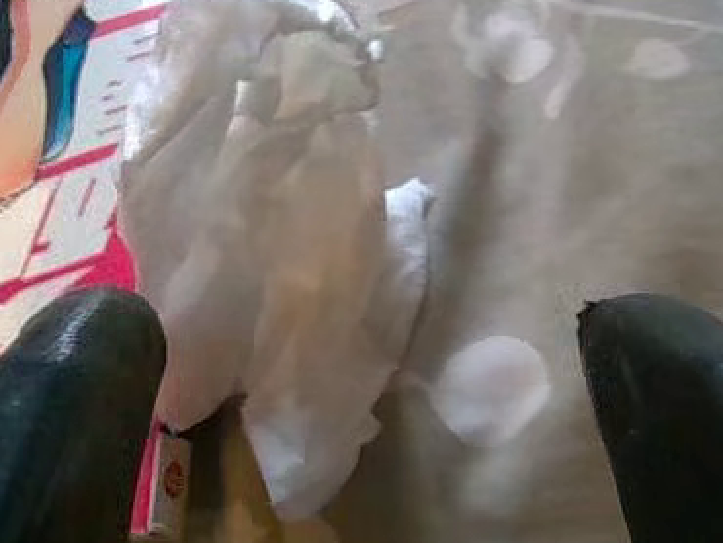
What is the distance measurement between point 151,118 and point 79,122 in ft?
0.181

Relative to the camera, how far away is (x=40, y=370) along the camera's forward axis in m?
0.073

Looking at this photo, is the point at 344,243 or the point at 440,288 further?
the point at 440,288

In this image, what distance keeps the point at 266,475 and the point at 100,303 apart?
4.7cm

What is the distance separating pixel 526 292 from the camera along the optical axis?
14.5 cm

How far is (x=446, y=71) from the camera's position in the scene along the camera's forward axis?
6.50 inches

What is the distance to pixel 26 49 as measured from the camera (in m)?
0.165

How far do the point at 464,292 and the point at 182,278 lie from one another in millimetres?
54

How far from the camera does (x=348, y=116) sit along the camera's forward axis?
0.111 meters

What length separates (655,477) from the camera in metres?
0.081

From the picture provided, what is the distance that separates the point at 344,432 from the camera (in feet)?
0.423

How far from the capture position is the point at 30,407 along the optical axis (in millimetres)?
67

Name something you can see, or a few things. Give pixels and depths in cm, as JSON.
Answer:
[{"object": "crumpled white tissue", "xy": [270, 245], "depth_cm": 11.9}]

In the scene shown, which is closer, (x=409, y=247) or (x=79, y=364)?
(x=79, y=364)

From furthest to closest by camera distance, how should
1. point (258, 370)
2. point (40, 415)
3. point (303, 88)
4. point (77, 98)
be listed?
point (77, 98) → point (258, 370) → point (303, 88) → point (40, 415)

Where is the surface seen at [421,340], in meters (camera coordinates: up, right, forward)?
(-0.013, 0.011, 0.143)

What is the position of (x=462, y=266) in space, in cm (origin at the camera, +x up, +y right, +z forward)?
(0.1, 1.9, 14.8)
